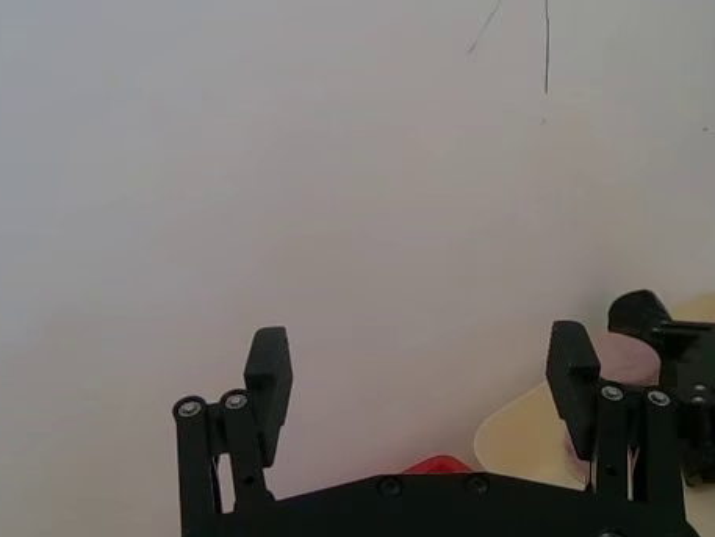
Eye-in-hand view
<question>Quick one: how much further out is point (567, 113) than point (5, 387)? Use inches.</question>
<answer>Around 6.3 inches.</answer>
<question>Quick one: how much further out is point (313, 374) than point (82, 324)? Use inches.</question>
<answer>Around 3.4 inches.</answer>
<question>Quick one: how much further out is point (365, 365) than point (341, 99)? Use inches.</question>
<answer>Around 2.5 inches.</answer>
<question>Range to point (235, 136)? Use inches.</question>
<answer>Around 14.1 inches.</answer>
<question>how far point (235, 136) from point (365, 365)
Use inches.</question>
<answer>Around 7.4 inches.</answer>
